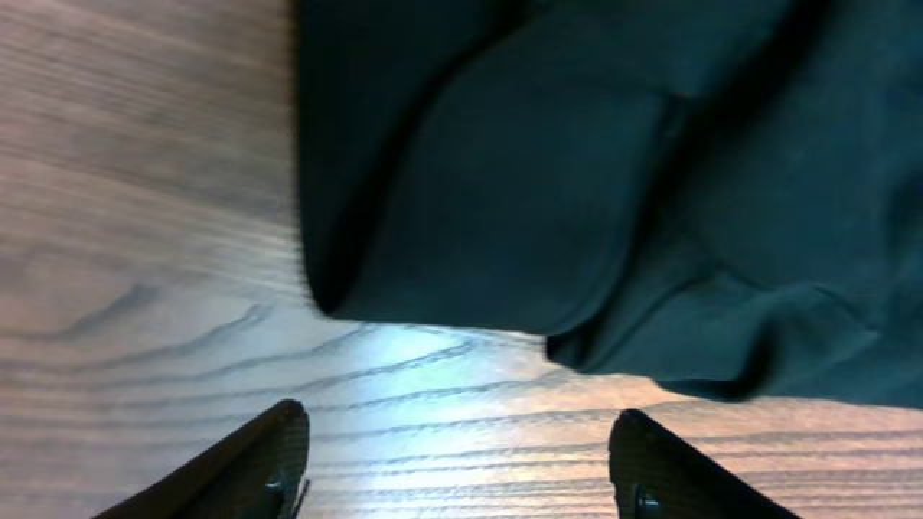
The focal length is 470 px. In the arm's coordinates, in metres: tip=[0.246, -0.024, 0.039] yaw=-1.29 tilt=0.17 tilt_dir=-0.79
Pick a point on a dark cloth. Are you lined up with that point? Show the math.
Dark cloth: at (613, 173)
Where the gripper would land: (436, 311)
Gap right in the image ~ 0.041 m
Gap up in the image ~ 0.045 m
Image right, in the arm's axes = (cos(yaw), sin(yaw)) = (cos(-1.29), sin(-1.29)) = (0.277, -0.961)
Image up, in the arm's axes = (-sin(yaw), cos(yaw)) = (0.961, 0.277)
Move = gap right * image right + gap up * image up = 0.041 * (0.277, -0.961) + 0.045 * (0.961, 0.277) = (0.055, -0.027) m
Target = tip + move = (0.246, -0.024) + (0.055, -0.027) = (0.301, -0.051) m
Distance to move = sqrt(0.055**2 + (-0.027)**2) = 0.061 m
Lined up (within 0.02 m)? 0.061 >= 0.02, so no
